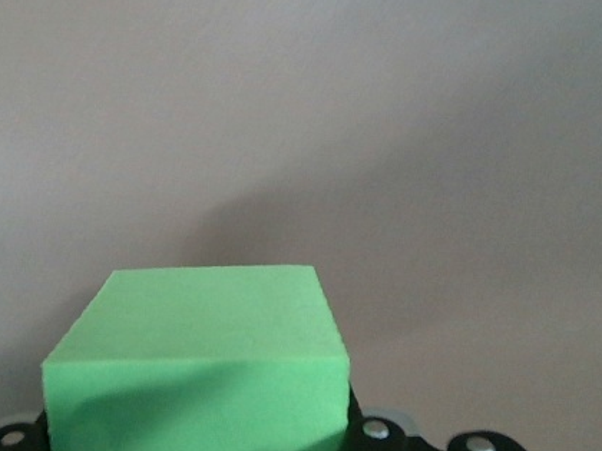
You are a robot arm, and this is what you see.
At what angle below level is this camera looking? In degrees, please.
75 degrees

